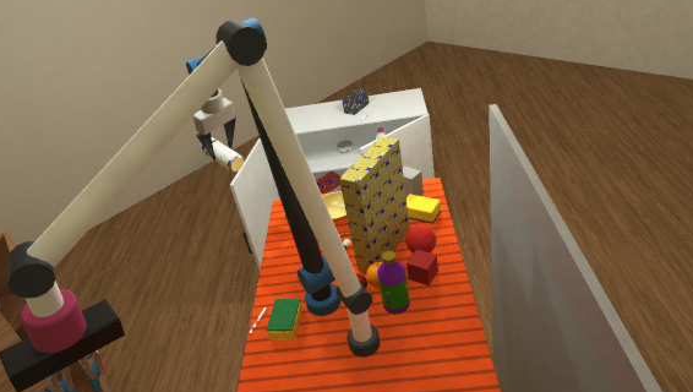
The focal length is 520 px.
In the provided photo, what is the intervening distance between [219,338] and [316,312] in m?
1.379

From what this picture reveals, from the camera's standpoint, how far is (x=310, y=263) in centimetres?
117.2

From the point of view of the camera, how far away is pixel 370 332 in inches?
43.98

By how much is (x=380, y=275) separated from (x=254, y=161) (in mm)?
1396

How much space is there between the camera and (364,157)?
124.4 cm

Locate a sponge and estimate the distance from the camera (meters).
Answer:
[423, 208], 1.448 meters

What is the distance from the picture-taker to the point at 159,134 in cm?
68.8

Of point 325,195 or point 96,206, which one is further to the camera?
point 325,195

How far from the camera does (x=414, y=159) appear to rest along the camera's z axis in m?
2.489

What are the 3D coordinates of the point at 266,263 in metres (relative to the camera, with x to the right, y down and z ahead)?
(-0.221, 0.187, 1.428)

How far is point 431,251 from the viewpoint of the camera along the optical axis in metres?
1.361

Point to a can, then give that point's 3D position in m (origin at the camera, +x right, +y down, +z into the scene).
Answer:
[225, 156], at (-0.345, -0.113, 1.475)

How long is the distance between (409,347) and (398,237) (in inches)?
13.50

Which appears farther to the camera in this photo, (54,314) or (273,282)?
(273,282)

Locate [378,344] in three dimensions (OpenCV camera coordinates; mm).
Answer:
(69, 321, 1132)

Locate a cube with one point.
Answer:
(423, 267)

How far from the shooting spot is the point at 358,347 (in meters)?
1.109

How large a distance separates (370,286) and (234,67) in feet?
2.425

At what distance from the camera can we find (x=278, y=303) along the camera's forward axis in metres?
1.246
